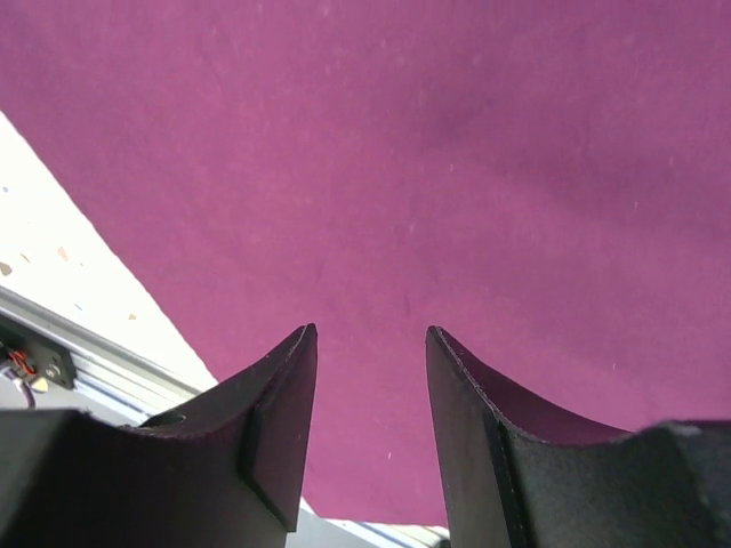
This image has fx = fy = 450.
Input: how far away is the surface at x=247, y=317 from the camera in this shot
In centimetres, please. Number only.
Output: 31.6
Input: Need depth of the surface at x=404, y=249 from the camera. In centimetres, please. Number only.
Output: 23.5
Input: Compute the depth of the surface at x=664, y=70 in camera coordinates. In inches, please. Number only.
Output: 6.0
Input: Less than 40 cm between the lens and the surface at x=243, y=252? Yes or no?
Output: Yes
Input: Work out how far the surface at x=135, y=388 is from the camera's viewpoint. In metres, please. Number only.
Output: 0.455
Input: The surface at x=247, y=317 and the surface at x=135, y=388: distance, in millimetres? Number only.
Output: 224
